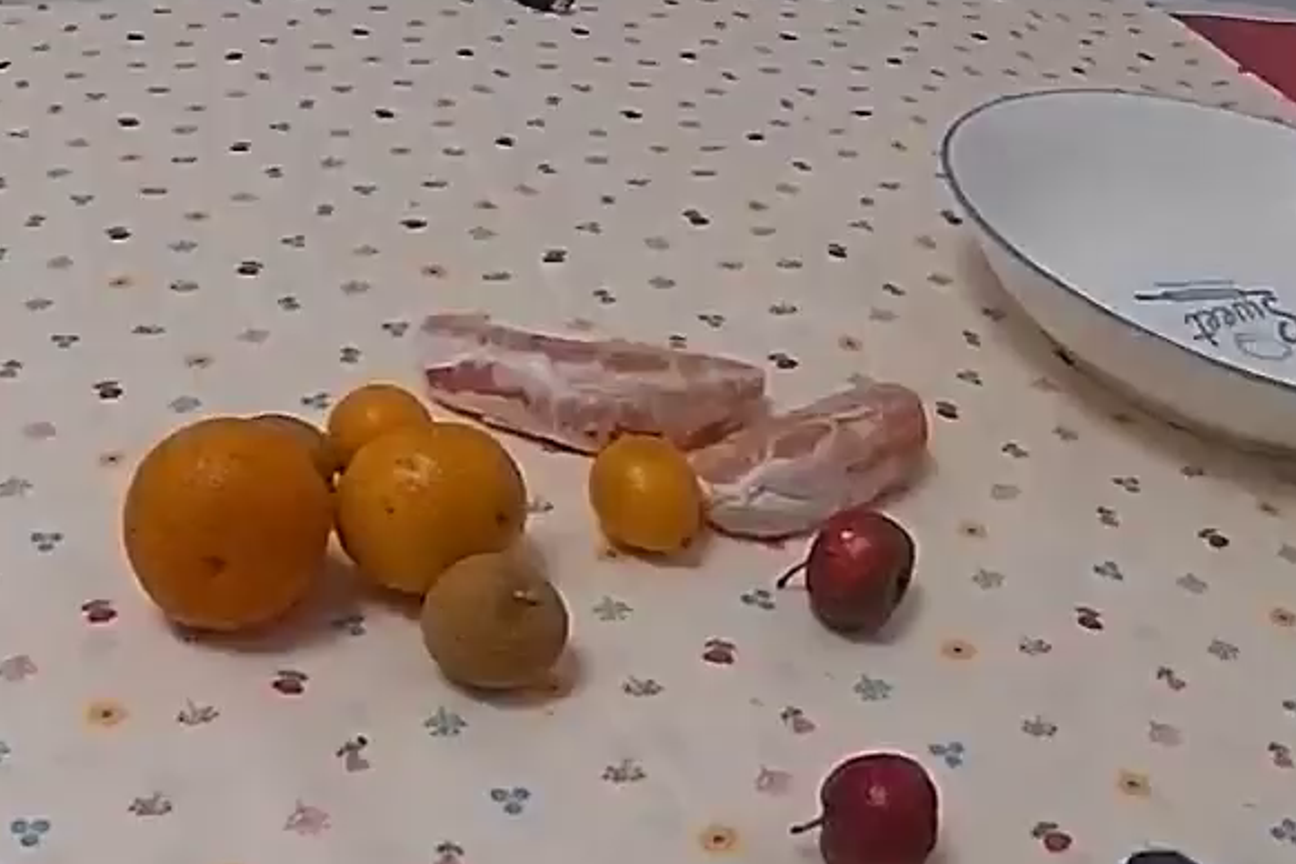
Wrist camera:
Question: If every pixel's y is replaced by the image height minus y, which side of the brown fruit at (487, 620) does the big orange at (227, 509) land on, left or right?
Answer: left

Question: For someone standing opposite the camera and facing it, is the smaller orange at (648, 500) to their right or left of the big orange at (227, 509)?
Answer: left

